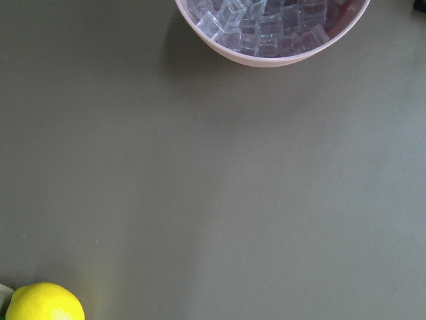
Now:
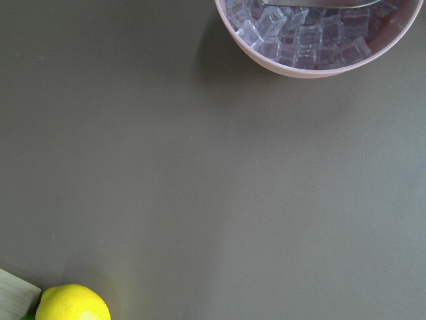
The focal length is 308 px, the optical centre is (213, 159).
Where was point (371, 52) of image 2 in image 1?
[329, 39]
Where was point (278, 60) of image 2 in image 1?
[240, 50]
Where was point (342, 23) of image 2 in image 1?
[300, 12]
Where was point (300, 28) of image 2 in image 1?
[260, 18]
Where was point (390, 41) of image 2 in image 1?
[345, 27]
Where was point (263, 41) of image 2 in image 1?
[224, 32]
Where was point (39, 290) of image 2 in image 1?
[11, 290]
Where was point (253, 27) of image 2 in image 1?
[214, 18]
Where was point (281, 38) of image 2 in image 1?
[243, 28]
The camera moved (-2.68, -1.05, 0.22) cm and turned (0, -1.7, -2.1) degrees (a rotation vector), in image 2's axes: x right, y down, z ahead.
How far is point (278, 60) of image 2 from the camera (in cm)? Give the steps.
Same point in image 1: (240, 50)
Lens distortion: small
Corrected for the turn = (240, 50) rotated by (0, 1.7, 2.1) degrees = (253, 51)
Parallax in x = 253 - 278 = -25 px
Pixels from centre = 253 - 213 = 40 px
Depth = (focal length * move right - pixels from centre * move ahead) / parallax = (308 * (-2.68) - 40 * 0.22) / (-25) = (-825.44 - 8.8) / (-25) = -834.24 / (-25) = 33.4 cm
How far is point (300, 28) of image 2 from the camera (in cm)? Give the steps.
Same point in image 1: (260, 18)
Lens distortion: small
Corrected for the turn = (260, 18) rotated by (0, 1.7, 2.1) degrees = (275, 19)
Parallax in x = 275 - 300 = -25 px
Pixels from centre = 275 - 213 = 62 px
Depth = (focal length * move right - pixels from centre * move ahead) / parallax = (308 * (-2.68) - 62 * 0.22) / (-25) = (-825.44 - 13.64) / (-25) = -839.08 / (-25) = 33.6 cm
